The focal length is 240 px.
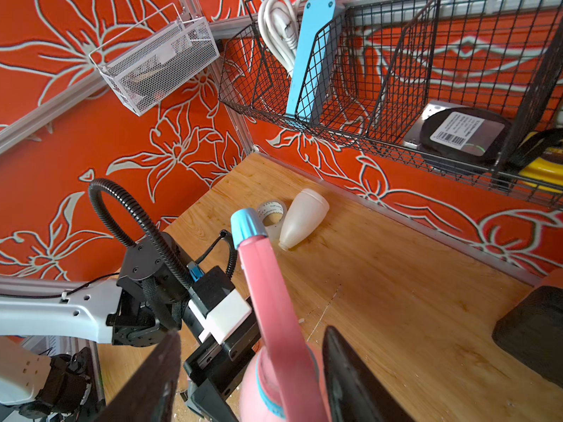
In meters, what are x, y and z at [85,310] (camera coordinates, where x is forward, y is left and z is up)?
(0.254, 0.232, -0.110)

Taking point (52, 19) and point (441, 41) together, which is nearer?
point (441, 41)

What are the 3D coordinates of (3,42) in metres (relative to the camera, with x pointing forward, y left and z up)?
(0.400, 0.559, 0.317)

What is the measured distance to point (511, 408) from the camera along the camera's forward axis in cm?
35.6

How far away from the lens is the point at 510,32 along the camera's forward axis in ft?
0.911

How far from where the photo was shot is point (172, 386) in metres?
0.084

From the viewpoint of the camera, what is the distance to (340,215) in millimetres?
612

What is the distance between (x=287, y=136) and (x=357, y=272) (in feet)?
1.351

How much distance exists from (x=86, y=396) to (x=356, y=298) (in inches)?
23.92

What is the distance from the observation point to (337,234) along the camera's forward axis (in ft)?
1.906

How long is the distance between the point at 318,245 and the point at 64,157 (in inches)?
26.57

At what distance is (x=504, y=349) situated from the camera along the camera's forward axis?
0.382 metres

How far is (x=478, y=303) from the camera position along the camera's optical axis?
1.430ft

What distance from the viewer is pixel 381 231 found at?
557mm

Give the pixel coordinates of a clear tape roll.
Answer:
(270, 209)

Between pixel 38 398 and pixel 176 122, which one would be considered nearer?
pixel 38 398

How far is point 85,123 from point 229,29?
0.426m

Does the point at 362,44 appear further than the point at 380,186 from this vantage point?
No
